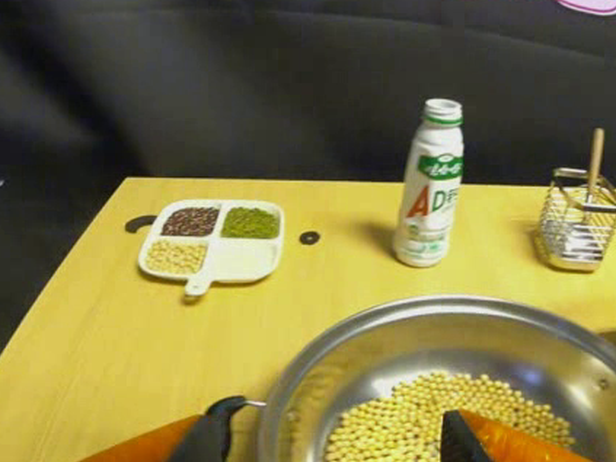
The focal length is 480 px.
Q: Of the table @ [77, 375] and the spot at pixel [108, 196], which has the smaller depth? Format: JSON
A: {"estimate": "table @ [77, 375]"}
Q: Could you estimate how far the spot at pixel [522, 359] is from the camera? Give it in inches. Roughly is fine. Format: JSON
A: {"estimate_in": 13}
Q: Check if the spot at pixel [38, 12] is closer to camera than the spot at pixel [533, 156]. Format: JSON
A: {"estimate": true}
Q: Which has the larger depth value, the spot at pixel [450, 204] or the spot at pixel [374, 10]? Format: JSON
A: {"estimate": "spot at pixel [374, 10]"}
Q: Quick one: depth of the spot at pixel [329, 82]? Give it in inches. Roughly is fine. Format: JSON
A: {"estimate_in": 26}
